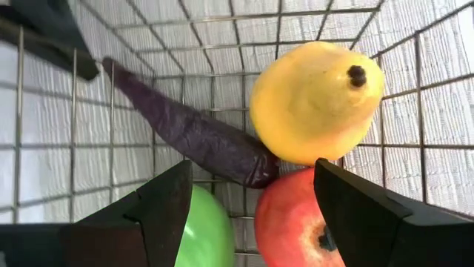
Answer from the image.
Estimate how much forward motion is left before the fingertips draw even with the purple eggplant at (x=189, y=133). In the pointing direction, the distance still to close between the jaws and the purple eggplant at (x=189, y=133) is 2.5 in.
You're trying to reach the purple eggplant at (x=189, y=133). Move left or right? Measured against the claw, the purple eggplant at (x=189, y=133) lies left.
